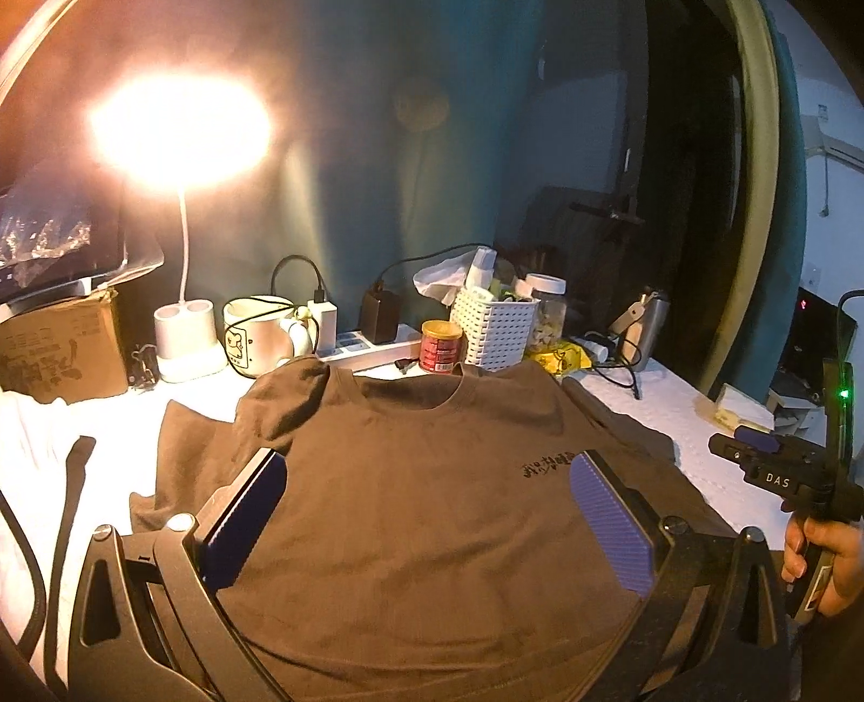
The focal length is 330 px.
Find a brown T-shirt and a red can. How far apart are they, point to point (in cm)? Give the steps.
Brown T-shirt: at (422, 486), depth ≈ 27.4 cm
Red can: at (440, 346), depth ≈ 45.0 cm
Offset across the image ≈ 13.0 cm
Depth offset = 45.0 - 27.4 = 17.6 cm
Straight-line distance = √(offset across the image² + depth offset²) = √(13.0² + 17.6²) = 21.9 cm
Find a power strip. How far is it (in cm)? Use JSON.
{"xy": [368, 351], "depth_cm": 44.4}
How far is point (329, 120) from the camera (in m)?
0.289
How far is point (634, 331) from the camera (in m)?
0.536
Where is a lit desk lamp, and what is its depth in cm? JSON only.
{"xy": [184, 335], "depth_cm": 35.3}
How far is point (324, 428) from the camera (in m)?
0.322
